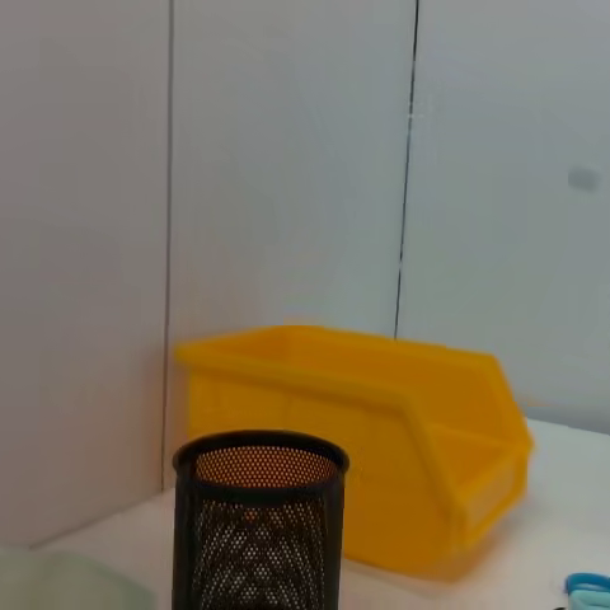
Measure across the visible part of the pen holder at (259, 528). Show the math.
Physical size ≈ 7.6 cm
Edges: (174, 519), (343, 520)
Size in the image = √((343 - 174)² + (520 - 519)²) = 169 px
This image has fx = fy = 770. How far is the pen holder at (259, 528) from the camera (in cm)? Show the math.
Distance = focal length · physical size / size in the image = 770 · 7.6 / 169 = 34.6 cm
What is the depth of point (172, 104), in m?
0.532
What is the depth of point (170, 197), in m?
0.541
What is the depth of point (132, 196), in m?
0.510
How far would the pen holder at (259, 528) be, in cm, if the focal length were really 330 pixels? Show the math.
Distance = focal length · physical size / size in the image = 330 · 7.6 / 169 = 14.8 cm
